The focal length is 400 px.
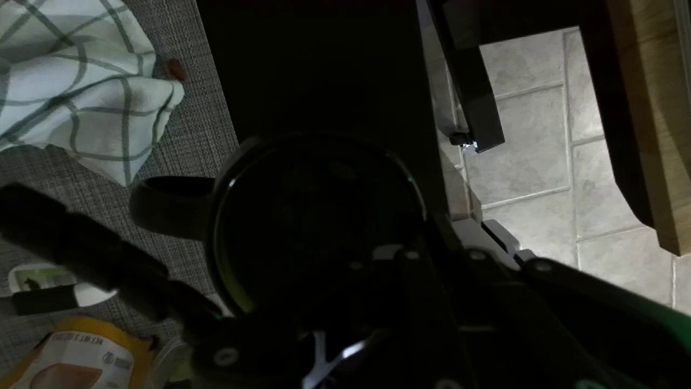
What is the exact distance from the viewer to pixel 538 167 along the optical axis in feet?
3.790

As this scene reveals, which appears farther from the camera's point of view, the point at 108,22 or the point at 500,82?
the point at 500,82

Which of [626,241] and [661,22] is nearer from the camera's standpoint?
[661,22]

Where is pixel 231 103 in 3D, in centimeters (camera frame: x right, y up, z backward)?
(-10.0, 7.9, -33.9)

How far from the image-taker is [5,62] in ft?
0.824

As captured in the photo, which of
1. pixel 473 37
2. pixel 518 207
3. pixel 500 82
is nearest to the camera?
pixel 473 37

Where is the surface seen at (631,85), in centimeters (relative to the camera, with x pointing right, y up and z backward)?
(27.5, 10.7, -38.5)

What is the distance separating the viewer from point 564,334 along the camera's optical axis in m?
0.085

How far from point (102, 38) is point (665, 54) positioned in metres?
0.475

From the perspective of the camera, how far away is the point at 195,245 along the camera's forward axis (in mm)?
374

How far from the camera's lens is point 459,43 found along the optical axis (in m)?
0.860

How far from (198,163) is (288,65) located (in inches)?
4.60

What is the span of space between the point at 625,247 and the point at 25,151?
1.486 meters

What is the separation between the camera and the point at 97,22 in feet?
0.971

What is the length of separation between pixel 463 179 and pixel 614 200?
476 millimetres

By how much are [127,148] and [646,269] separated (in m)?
1.528

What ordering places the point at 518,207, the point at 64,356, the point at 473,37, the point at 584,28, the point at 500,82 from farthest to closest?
1. the point at 518,207
2. the point at 500,82
3. the point at 473,37
4. the point at 584,28
5. the point at 64,356

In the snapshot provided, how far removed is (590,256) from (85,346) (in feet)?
4.434

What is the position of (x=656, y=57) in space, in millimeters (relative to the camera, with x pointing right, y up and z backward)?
(280, 126, -360)

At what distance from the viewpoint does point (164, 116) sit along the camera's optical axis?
0.326 metres

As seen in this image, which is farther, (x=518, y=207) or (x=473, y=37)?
(x=518, y=207)

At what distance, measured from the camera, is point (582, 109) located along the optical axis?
111.1cm

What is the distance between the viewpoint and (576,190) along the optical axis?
1.183 m
